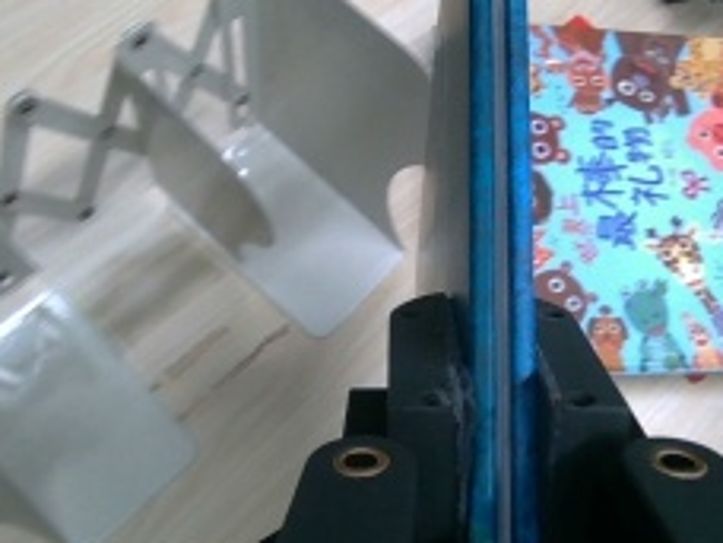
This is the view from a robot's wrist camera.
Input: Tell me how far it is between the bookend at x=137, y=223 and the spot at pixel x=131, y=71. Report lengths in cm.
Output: 15.0 centimetres
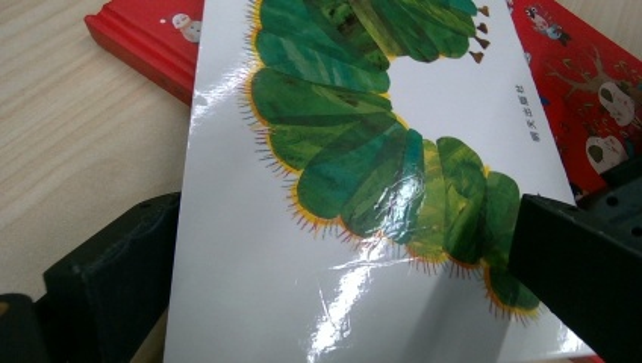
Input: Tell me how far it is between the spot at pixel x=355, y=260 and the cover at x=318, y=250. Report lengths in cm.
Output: 0.9 centimetres
